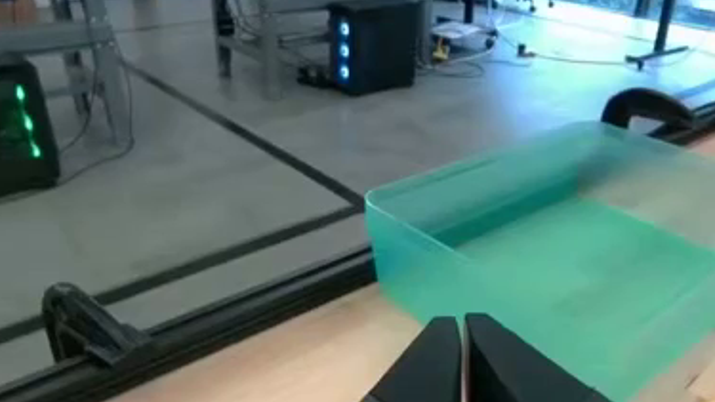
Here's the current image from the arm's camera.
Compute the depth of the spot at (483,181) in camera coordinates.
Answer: 18.1 in
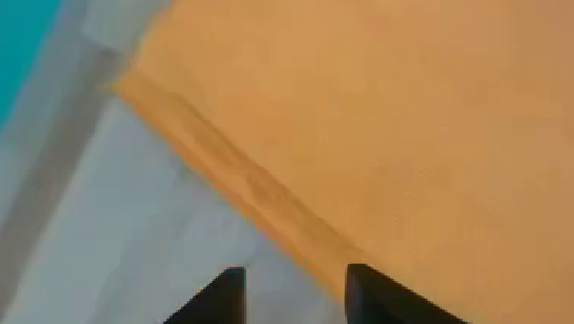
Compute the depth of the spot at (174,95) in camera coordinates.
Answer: 9.0 in
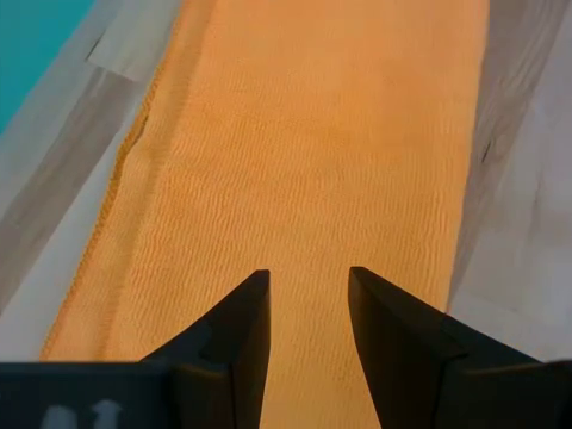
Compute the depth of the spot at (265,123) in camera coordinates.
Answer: 7.5 in
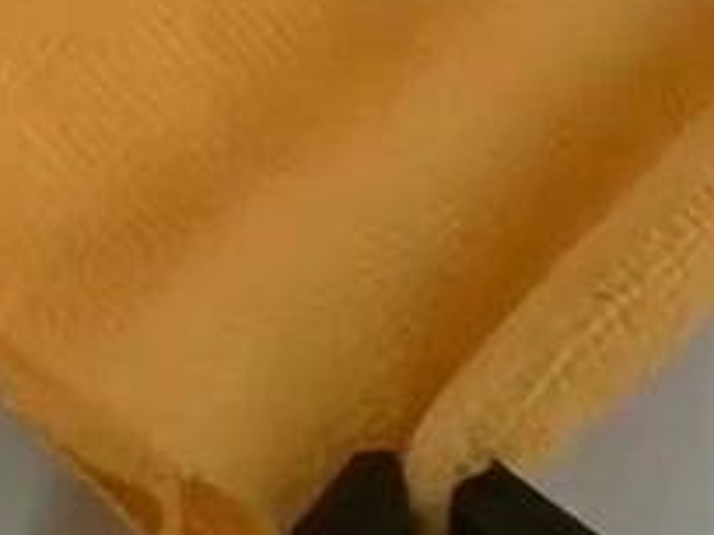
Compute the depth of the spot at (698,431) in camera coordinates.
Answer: 6.9 in
